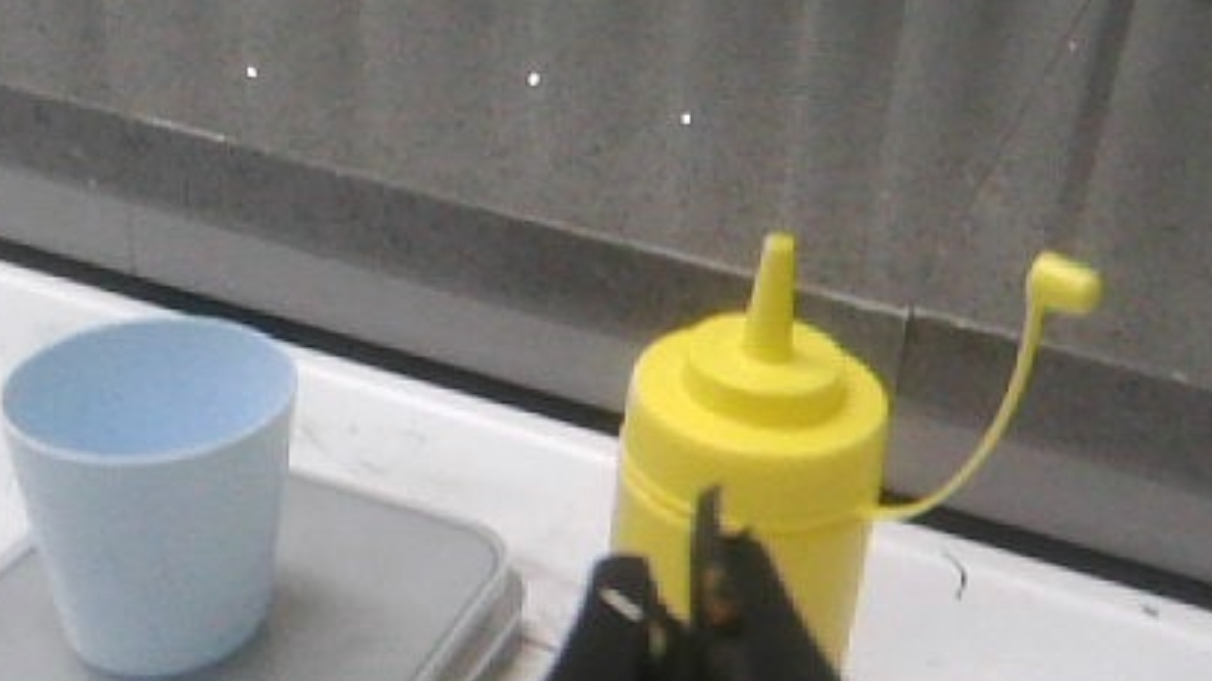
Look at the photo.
The cup length? (Unit: cm) Format: JSON
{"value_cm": 9.9}
How far is the cup from me, looking through this camera? (Unit: cm) Format: JSON
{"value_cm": 36.5}
Compute the depth of the seasoning bottle in camera coordinates. (Unit: cm) Format: JSON
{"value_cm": 32.1}
